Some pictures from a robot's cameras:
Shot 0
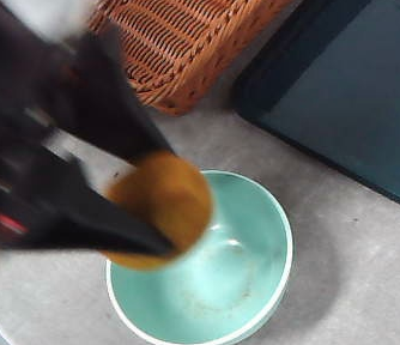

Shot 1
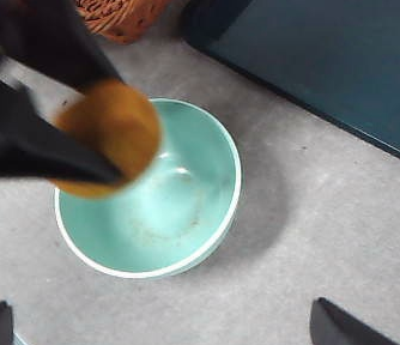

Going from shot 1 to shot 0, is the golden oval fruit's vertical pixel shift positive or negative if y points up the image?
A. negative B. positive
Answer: A.
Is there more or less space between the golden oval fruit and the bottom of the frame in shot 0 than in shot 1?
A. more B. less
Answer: B.
